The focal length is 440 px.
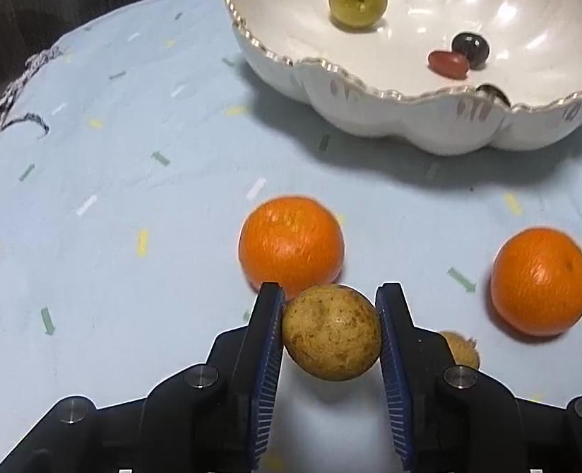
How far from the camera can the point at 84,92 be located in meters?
0.298

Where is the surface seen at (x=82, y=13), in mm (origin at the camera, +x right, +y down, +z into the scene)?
(-269, -269, 448)

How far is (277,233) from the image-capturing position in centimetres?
17.1

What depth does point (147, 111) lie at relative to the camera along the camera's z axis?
27.9 cm

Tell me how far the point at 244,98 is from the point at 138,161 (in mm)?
85

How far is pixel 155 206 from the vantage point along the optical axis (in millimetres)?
225

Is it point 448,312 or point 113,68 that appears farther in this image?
point 113,68

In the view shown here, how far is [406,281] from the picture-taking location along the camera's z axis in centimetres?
18.9

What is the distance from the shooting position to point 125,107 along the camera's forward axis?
11.14 inches

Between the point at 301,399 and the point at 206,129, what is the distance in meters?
0.175

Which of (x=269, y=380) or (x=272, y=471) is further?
(x=272, y=471)

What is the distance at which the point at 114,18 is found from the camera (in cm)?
38.4

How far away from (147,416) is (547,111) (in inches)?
7.52

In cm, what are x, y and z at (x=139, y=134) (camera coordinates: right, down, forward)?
(-9.9, -6.3, 26.3)

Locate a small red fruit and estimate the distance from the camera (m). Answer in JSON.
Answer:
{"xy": [448, 63], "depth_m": 0.267}

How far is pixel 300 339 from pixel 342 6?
0.940 feet

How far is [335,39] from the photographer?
0.315 m

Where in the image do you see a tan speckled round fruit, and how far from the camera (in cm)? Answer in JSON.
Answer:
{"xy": [332, 332], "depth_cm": 10.4}

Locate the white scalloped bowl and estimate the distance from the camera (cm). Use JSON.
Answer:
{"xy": [547, 121], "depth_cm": 17.4}
